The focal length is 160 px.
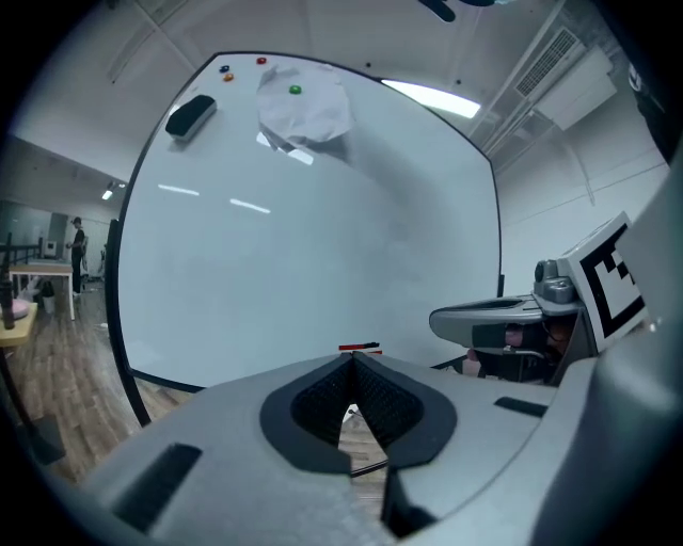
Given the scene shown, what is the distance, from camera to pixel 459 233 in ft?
1.412

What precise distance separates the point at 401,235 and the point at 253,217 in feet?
1.010

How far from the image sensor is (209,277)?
0.229 meters

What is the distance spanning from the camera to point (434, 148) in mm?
402

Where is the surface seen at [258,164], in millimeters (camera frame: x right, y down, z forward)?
(-164, -202, 249)

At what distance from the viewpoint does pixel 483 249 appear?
48.7cm

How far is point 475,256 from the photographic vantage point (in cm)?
46.4

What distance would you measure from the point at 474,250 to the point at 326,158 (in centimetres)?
53.2

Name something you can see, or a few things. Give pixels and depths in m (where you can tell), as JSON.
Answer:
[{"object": "white cloth", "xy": [304, 102]}, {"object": "marker", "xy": [358, 347], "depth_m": 0.320}, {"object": "black eraser", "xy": [189, 115]}]

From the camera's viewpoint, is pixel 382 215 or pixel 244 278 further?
pixel 382 215

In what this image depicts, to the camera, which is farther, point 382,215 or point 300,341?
point 382,215

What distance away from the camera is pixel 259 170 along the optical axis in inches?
9.86

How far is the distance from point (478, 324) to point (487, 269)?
0.590 m

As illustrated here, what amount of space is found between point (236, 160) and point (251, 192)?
0.079 metres

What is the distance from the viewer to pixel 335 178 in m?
0.300

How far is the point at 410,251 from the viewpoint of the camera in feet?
1.190

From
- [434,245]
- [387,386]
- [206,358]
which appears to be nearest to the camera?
[387,386]

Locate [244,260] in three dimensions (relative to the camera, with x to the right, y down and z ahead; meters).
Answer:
(-0.173, -0.019, 0.249)
